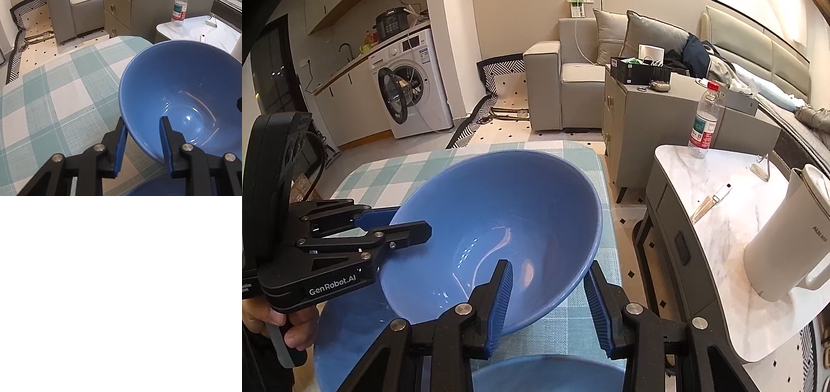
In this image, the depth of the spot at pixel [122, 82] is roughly 13.5 cm.
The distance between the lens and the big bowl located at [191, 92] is 19.1 cm.
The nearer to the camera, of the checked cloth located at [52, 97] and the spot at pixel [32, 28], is the checked cloth located at [52, 97].
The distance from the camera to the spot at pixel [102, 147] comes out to 8.2 cm.
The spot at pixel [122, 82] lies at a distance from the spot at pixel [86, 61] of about 22.9 cm.
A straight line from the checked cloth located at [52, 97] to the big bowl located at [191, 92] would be 26.6 cm long.
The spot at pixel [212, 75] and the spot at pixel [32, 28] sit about 201.4 cm from each other.
